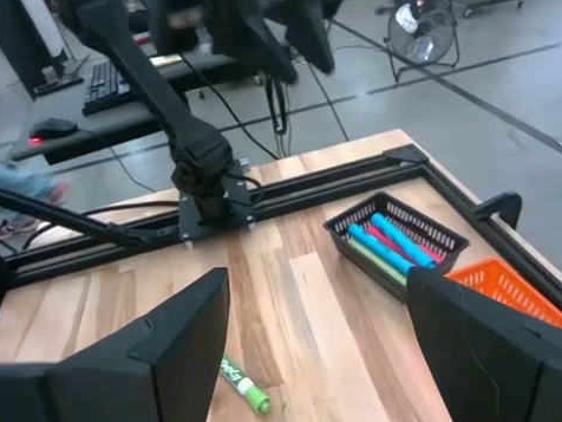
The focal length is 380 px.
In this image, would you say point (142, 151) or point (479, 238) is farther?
point (142, 151)

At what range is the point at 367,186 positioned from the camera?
2.156 feet

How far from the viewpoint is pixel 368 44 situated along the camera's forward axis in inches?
154.98

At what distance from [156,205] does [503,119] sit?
240.6 centimetres

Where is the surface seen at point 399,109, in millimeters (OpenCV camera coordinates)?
(851, -728, 2748)

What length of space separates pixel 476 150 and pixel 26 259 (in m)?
2.24

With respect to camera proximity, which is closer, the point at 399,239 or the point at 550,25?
the point at 399,239

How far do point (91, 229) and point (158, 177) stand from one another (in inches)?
77.22

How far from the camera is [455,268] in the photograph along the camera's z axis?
1.627ft

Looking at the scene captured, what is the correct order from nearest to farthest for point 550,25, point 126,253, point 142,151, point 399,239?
1. point 399,239
2. point 126,253
3. point 142,151
4. point 550,25

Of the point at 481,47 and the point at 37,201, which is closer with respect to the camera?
the point at 37,201

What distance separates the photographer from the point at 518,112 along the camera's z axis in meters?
2.44

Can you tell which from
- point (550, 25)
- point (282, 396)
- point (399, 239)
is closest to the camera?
point (282, 396)

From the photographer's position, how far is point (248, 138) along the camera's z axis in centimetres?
270.6

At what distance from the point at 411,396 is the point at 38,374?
1.373ft

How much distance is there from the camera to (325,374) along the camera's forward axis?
1.372ft

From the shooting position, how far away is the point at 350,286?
0.51m

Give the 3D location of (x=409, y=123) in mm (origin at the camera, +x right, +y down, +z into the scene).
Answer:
(856, -584, 2560)

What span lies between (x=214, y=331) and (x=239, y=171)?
0.64m

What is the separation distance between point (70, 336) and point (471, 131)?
96.43 inches

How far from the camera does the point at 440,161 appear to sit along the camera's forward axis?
7.129 feet

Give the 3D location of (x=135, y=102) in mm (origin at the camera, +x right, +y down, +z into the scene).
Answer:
(-390, -290, 1022)

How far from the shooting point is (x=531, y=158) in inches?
80.75
